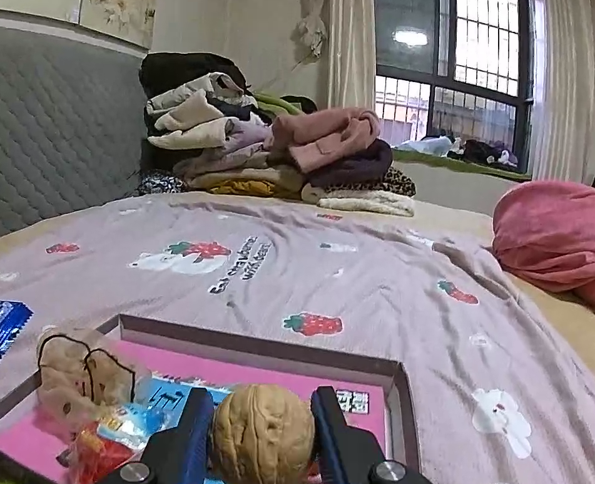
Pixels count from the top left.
Q1. Which one is more in the foreground, the spot at x=240, y=359 or the spot at x=139, y=163?
A1. The spot at x=240, y=359

Q2. Tell me how far into the scene the spot at x=421, y=344 sits, measured from the camera.
A2. 17 inches

Q3. Please compute the straight-line distance between the spot at x=269, y=59 and the spot at x=205, y=364.
A3. 110 inches

Q4. Pick the farther one: the spot at x=171, y=29 or the spot at x=269, y=59.
A4. The spot at x=269, y=59

Q5. Depth estimate for the spot at x=205, y=364, please.
A5. 14 inches

Q6. Looking at this photo, what's the depth of the spot at x=572, y=457?
A6. 9 inches

